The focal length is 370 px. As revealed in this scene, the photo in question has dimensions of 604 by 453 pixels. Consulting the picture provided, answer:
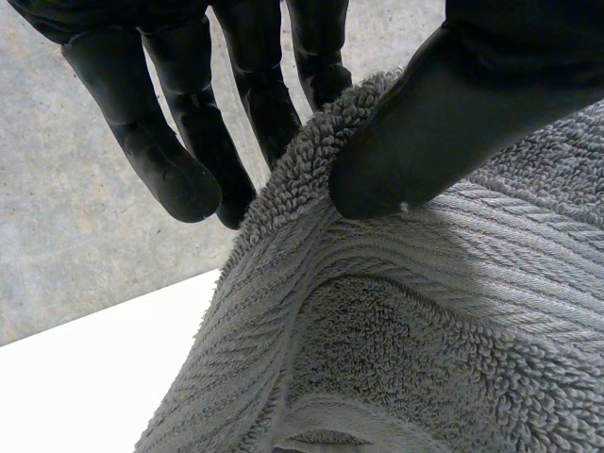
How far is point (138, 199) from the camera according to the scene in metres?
0.634

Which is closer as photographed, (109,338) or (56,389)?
(56,389)

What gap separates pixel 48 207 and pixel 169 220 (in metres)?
0.186

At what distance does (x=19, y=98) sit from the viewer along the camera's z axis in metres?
0.556

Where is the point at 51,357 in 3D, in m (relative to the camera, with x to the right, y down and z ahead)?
(-0.344, 0.175, 0.503)

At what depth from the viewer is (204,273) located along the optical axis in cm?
69.1

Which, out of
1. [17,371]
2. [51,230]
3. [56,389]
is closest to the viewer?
[56,389]

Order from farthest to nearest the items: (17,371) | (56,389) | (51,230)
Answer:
(51,230) > (17,371) > (56,389)

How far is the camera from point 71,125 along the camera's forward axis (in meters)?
0.584

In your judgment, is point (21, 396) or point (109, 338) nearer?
point (21, 396)

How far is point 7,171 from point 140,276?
25.8 cm

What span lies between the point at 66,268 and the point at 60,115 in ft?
0.813

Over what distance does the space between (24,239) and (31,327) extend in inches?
5.91

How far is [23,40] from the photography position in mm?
546

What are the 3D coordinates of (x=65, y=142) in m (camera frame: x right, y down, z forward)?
(-0.378, -0.138, 0.585)

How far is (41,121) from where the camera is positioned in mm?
570

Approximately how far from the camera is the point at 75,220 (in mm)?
608

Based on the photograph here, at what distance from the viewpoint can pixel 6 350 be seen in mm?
573

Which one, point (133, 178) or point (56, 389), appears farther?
point (133, 178)

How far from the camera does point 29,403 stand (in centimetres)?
40.1

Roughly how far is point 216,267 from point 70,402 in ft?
1.132

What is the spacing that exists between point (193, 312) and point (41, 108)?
39.8 cm

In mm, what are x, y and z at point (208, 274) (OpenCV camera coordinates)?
(-174, 82, 680)
